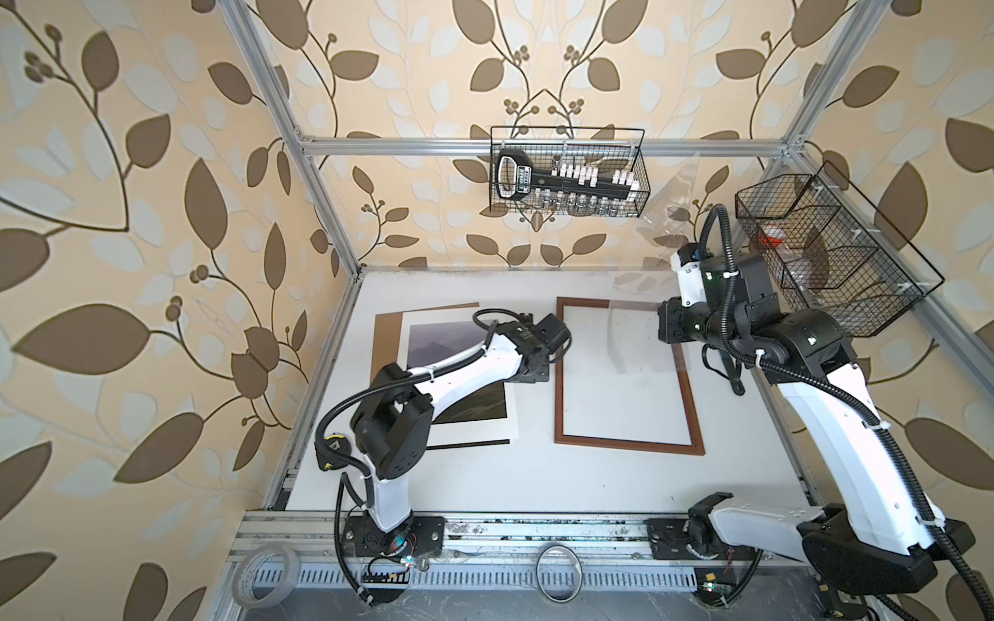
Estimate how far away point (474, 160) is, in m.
0.974
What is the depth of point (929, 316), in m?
0.600
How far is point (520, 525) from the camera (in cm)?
77.9
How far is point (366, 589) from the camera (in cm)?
70.4
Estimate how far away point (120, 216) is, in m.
0.540
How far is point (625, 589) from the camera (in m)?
0.707
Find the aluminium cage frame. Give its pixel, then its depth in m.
(782, 151), 0.929 m
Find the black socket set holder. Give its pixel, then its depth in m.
(516, 177), 0.864 m
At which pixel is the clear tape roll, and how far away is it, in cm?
(264, 576), 71.9 cm
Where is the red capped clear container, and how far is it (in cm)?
(772, 233), 89.4 cm
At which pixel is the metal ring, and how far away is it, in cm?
(576, 552), 74.8 cm
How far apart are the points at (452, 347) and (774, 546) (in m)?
0.772
